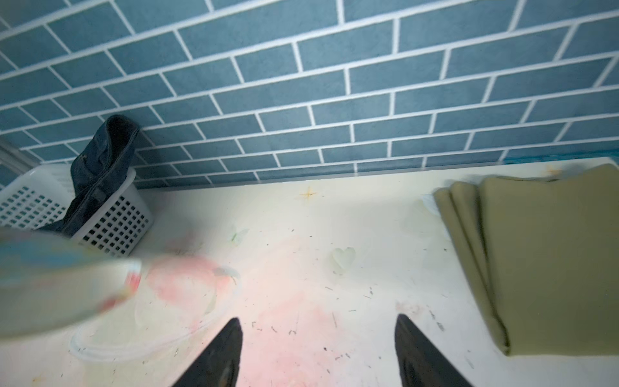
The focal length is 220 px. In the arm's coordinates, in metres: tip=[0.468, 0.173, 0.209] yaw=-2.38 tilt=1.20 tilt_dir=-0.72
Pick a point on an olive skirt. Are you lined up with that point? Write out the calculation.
Olive skirt: pixel (549, 261)
Where the gripper would land, going straight down: (354, 376)
Offset right in the image ≈ 0.231 m
Offset up in the image ≈ 0.089 m
Image right, in the arm's axes = (cos(yaw), sin(yaw)) = (cos(-2.38), sin(-2.38)) = (-0.724, -0.690)
Image up, in the arm's axes = (-sin(yaw), cos(yaw)) = (0.690, -0.724)
Move = offset right * image right + offset up * image up = 0.231 * (-0.724, -0.690) + 0.089 * (0.690, -0.724) = (-0.106, -0.224) m
New position = tip + move = (0.468, 0.173) + (-0.106, -0.224) = (0.362, -0.051) m
Distance to move = sqrt((-0.106)^2 + (-0.224)^2) = 0.248 m
Lined up (within 0.02 m)? 0.248 >= 0.02, so no
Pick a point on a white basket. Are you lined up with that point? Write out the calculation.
White basket: pixel (117, 221)
Where the gripper would land, going straight down: (354, 376)
Offset right in the image ≈ -0.369 m
Offset up in the image ≈ 0.201 m
Image right, in the arm's axes = (cos(yaw), sin(yaw)) = (cos(-2.38), sin(-2.38)) = (-0.724, -0.690)
Image up, in the arm's axes = (-sin(yaw), cos(yaw)) = (0.690, -0.724)
Move = offset right * image right + offset up * image up = -0.369 * (-0.724, -0.690) + 0.201 * (0.690, -0.724) = (0.406, 0.109) m
New position = tip + move = (0.468, 0.173) + (0.406, 0.109) = (0.874, 0.282) m
Distance to move = sqrt(0.406^2 + 0.109^2) = 0.420 m
Lined up (within 0.02 m)? 0.420 >= 0.02, so no
